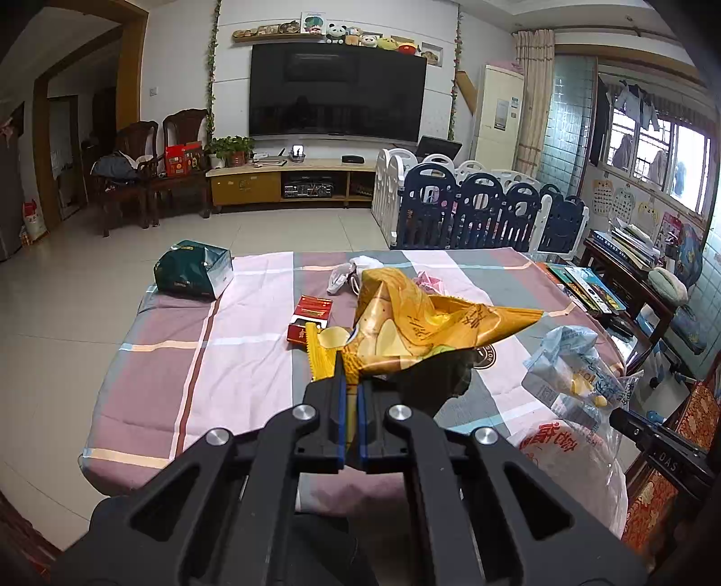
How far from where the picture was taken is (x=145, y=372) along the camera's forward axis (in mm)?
327

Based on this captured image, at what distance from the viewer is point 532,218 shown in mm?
1713

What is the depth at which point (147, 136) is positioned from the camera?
190.3cm

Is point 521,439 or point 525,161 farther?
point 525,161

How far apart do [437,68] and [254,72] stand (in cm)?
180.6

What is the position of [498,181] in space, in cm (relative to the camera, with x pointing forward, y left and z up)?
(154.0, -98.9, 71.3)

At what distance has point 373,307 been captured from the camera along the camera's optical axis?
0.399 ft

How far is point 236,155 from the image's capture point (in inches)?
81.29

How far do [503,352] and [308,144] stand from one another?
2.55 metres

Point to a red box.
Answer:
(311, 316)

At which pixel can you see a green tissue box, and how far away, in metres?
(194, 271), 0.467 metres

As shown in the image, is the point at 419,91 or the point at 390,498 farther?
the point at 419,91

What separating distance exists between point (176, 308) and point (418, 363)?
20.00 inches

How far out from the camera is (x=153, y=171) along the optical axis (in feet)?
6.16

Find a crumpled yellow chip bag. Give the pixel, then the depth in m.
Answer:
[419, 325], 0.118 m

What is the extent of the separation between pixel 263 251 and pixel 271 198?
74.7cm

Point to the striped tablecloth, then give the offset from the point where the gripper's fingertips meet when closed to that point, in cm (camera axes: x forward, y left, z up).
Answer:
(235, 356), offset (25.3, 17.1, -6.6)

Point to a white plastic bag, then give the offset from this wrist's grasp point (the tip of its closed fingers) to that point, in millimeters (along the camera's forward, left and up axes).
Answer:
(352, 271), offset (400, -6, 71)

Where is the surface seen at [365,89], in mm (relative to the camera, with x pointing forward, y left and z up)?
(2113, -153, 1894)

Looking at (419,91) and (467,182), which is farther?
(419,91)

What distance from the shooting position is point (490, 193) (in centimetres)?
158.3

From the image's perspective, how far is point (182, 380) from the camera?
0.33 m
